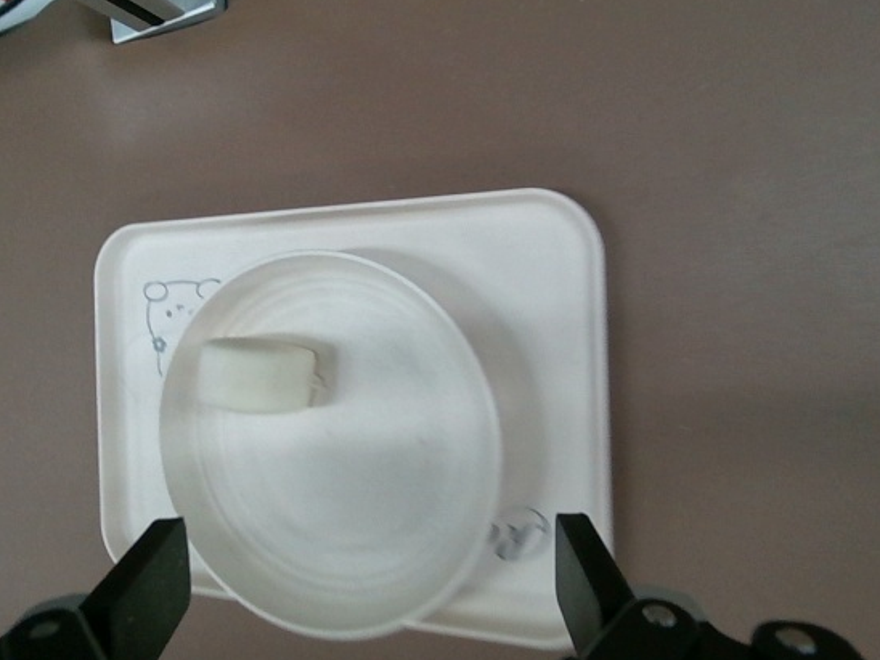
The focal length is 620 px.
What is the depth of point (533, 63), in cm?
30.8
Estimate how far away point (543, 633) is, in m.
0.300
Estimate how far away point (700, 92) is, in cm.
28.1
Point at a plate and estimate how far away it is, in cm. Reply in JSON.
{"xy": [330, 472], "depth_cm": 34.2}
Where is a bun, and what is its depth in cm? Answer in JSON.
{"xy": [262, 376], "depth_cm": 32.3}
